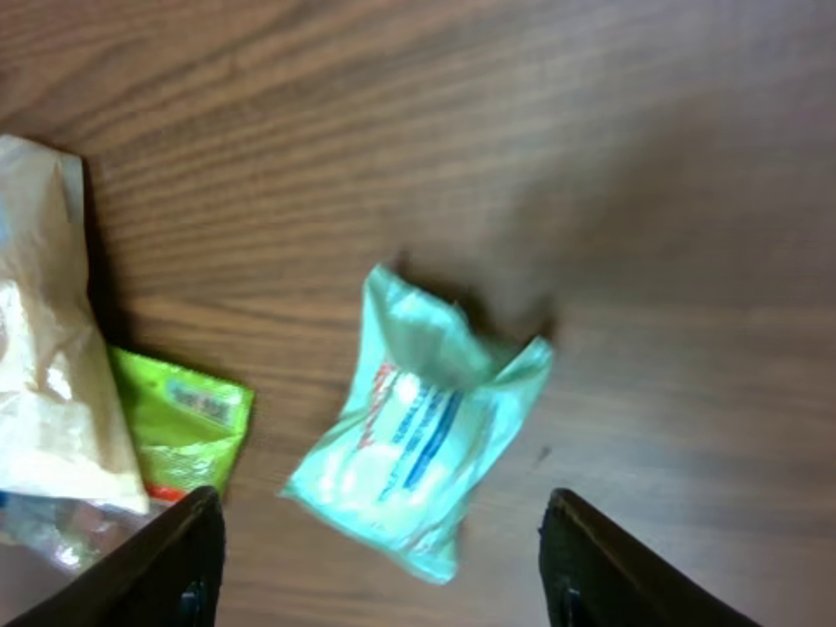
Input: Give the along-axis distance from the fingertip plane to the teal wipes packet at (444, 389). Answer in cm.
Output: About 10 centimetres.
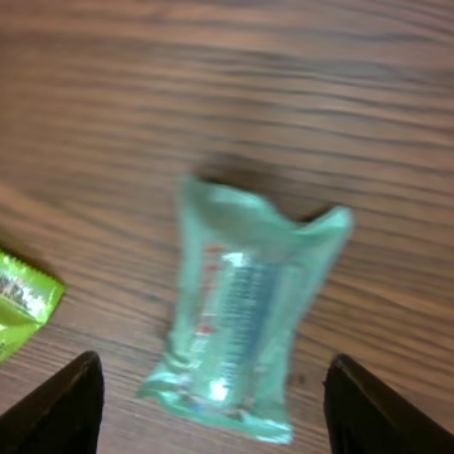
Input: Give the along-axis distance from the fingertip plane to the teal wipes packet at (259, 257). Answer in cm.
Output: About 8 centimetres.
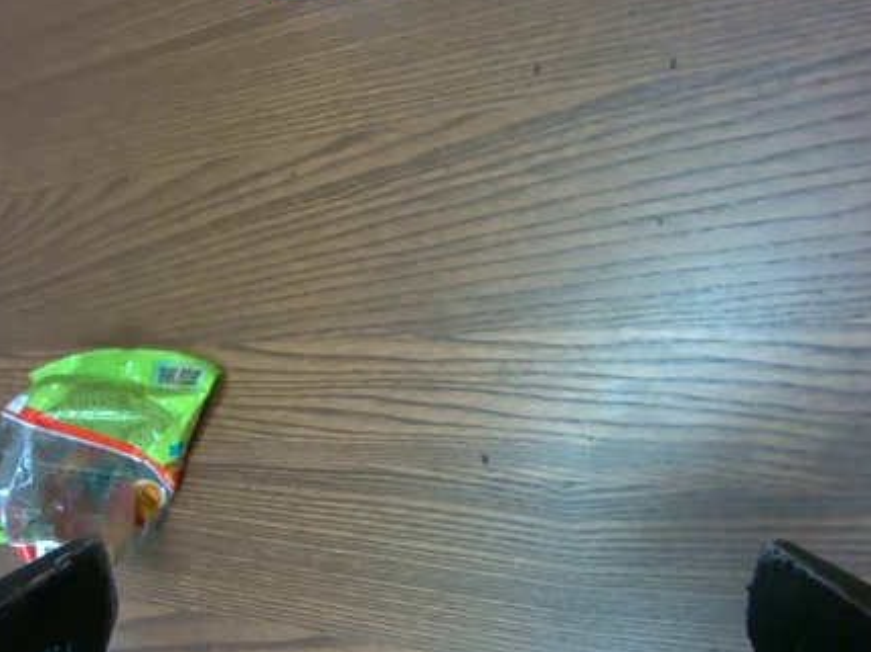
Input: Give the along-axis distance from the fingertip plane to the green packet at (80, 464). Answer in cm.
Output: About 24 centimetres.
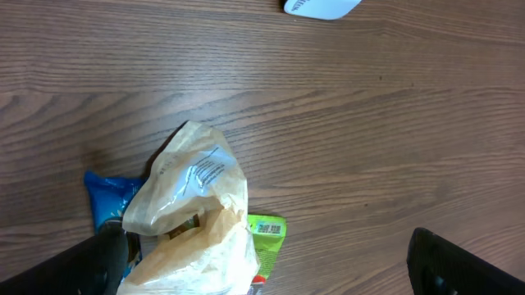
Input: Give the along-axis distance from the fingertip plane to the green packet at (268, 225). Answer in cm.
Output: About 19 centimetres.
